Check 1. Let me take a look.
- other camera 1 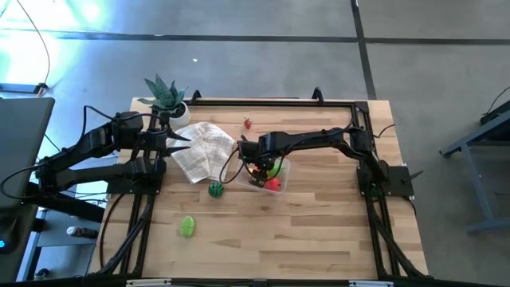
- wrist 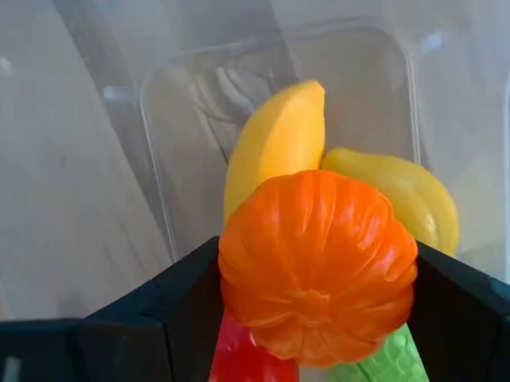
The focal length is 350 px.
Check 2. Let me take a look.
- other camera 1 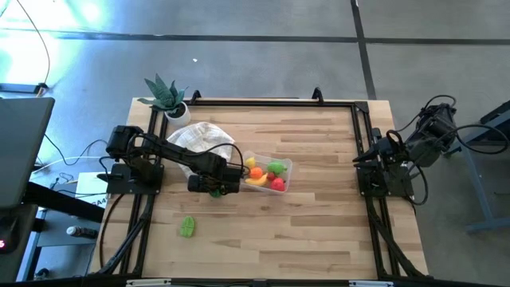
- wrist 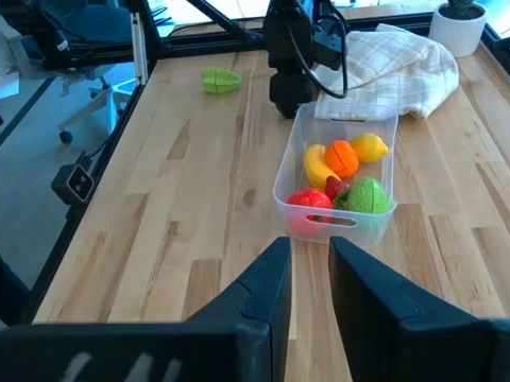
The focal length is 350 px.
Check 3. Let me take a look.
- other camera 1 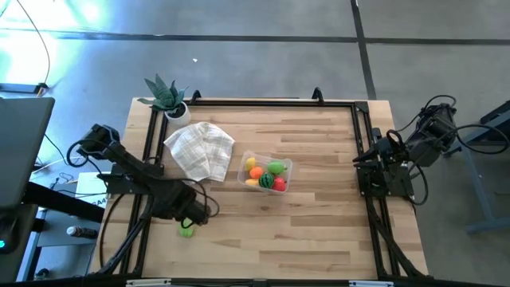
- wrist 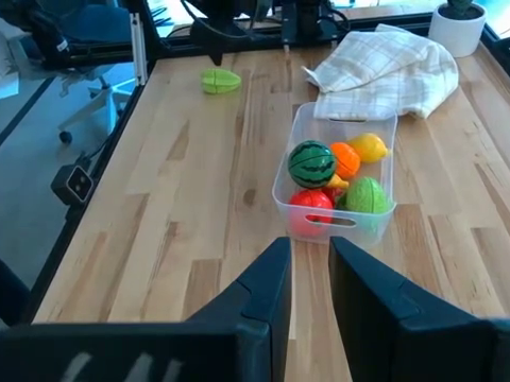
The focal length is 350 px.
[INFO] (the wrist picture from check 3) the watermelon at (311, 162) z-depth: 405 millimeters
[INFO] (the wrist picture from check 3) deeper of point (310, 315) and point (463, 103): point (463, 103)
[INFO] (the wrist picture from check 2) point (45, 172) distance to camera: 2048 millimeters
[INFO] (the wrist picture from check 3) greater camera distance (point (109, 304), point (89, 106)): point (89, 106)
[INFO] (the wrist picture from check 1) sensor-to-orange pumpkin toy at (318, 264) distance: 76 millimeters
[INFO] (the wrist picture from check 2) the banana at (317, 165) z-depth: 469 millimeters
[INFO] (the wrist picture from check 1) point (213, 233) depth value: 170 millimeters
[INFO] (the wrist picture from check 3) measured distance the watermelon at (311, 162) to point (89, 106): 2143 millimeters
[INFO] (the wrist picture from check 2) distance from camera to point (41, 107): 2539 millimeters
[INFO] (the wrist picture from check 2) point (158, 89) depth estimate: 733 millimeters
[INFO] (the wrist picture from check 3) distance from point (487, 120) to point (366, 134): 217 millimeters
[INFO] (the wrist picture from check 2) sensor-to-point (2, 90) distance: 2831 millimeters
